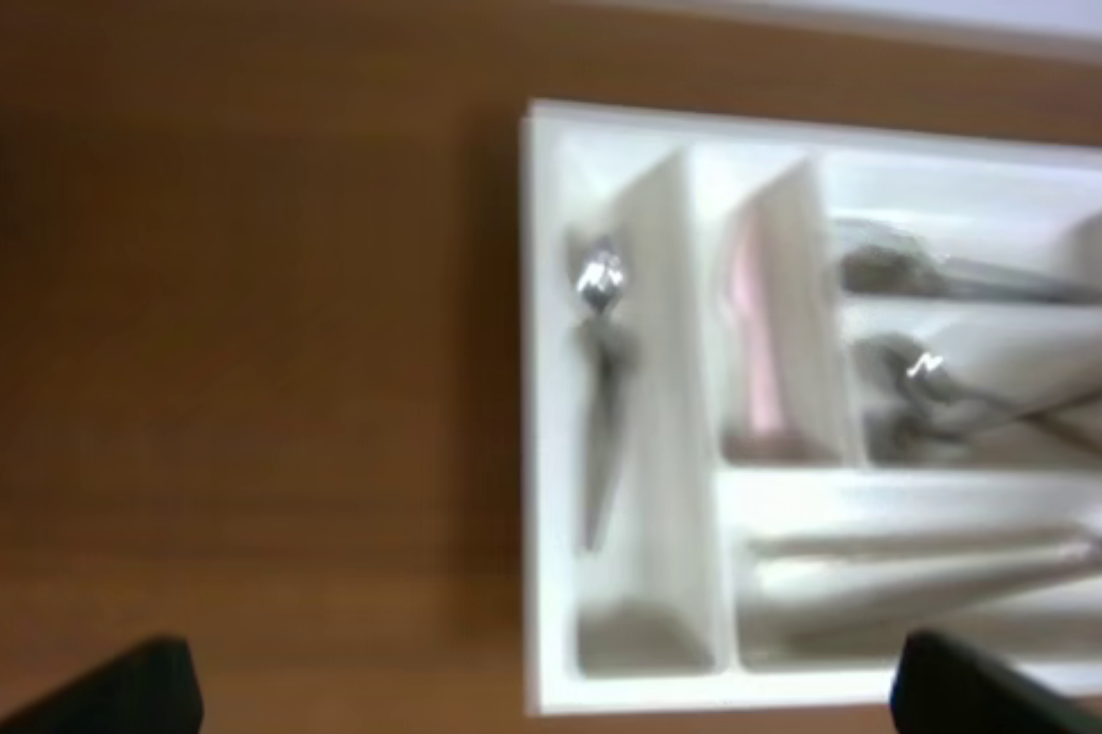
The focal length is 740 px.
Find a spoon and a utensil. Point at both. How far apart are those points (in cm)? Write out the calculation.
Spoon: at (598, 280), depth ≈ 45.1 cm
Utensil: at (891, 264), depth ≈ 48.8 cm
Offset across the image ≈ 19.8 cm
Depth offset = 48.8 - 45.1 = 3.7 cm
Distance = √(offset across the image² + depth offset²) = √(19.8² + 3.7²) = 20.1 cm
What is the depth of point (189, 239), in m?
0.430
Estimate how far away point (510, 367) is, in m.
0.434
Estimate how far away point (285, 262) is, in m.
0.434
